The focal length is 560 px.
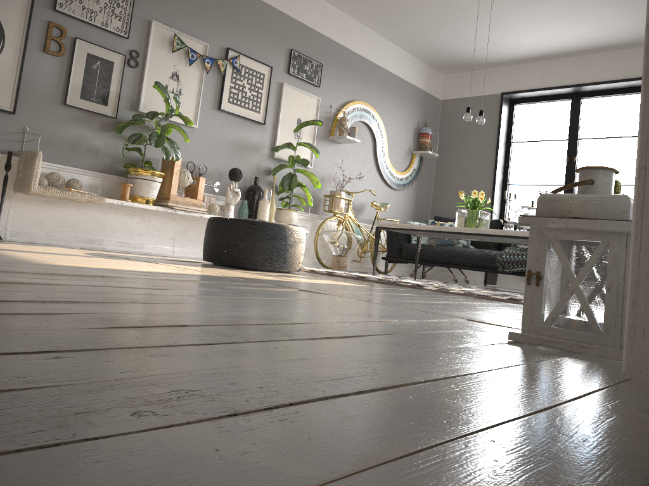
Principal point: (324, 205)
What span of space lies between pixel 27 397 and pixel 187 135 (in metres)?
4.22

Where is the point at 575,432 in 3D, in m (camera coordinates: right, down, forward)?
(0.28, 0.25, 0.63)

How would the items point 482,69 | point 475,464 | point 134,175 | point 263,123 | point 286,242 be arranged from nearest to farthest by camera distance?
point 475,464 < point 286,242 < point 134,175 < point 263,123 < point 482,69

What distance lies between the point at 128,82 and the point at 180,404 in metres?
4.47

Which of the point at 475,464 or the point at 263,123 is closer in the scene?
the point at 475,464

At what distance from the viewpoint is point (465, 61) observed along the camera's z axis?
767 cm

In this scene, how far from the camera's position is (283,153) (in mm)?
5894

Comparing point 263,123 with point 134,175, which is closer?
point 134,175

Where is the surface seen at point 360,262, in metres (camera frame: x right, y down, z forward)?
(0.45, 0.72, 6.96)

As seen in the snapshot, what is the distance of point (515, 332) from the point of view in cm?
143

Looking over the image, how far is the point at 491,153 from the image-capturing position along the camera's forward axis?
7.63 metres

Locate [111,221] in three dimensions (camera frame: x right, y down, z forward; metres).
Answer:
(-1.72, 0.13, 4.52)

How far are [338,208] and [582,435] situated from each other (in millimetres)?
5622

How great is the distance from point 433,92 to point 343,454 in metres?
8.03

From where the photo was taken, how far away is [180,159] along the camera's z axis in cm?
469

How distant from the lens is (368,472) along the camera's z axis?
44 centimetres

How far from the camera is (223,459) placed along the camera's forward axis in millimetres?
430

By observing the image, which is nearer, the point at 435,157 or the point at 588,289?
the point at 588,289

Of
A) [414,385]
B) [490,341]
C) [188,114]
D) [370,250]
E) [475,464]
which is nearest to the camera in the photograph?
[475,464]

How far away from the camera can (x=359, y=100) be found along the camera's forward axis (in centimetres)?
685

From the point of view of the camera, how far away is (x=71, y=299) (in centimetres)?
124

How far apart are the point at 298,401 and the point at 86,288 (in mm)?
1065

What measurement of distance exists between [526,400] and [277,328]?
1.82 feet
